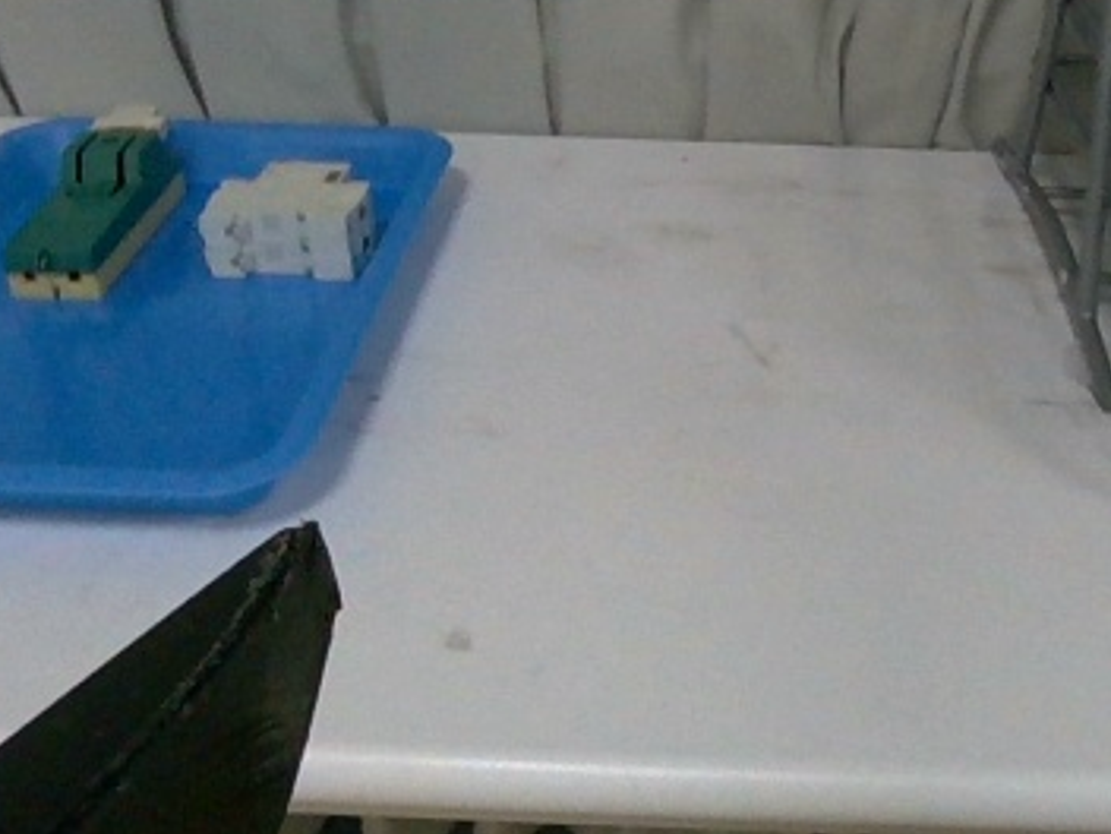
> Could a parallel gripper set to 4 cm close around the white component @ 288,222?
No.
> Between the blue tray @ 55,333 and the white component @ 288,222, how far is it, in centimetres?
11.9 cm.
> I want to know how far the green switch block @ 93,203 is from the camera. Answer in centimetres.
64.2 cm.
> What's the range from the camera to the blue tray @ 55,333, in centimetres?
59.5 cm.
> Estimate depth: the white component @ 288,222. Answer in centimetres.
62.8 cm.
